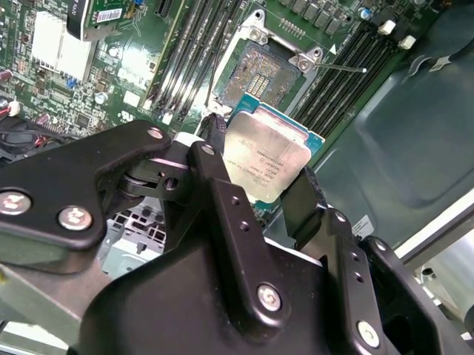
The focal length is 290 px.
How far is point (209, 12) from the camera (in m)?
0.228
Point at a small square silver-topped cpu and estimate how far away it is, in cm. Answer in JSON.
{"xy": [265, 151], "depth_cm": 14.6}
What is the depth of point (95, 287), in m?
0.063
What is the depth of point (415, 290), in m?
0.098
